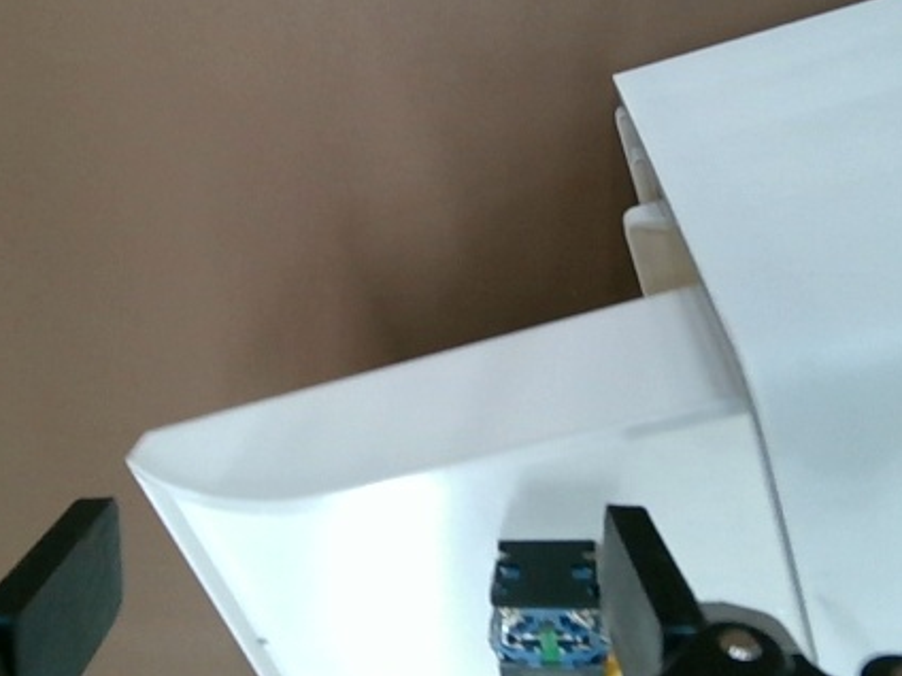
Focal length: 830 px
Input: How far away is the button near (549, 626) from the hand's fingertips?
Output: About 117 millimetres.
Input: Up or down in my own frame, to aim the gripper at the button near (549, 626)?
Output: Down.
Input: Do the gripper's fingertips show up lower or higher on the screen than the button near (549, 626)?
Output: Higher.
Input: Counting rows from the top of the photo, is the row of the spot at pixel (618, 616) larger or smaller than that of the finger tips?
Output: Larger.
